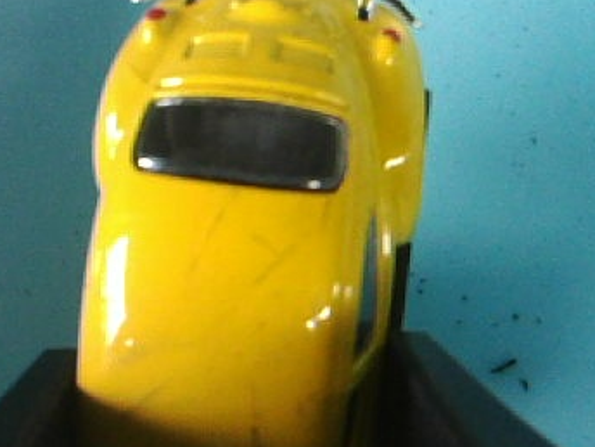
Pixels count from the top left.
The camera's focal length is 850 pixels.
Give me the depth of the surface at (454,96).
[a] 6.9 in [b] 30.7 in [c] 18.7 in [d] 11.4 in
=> a
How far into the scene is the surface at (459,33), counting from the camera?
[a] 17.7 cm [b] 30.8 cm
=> a
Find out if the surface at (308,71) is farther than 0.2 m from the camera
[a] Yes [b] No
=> b
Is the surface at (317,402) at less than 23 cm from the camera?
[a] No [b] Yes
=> b
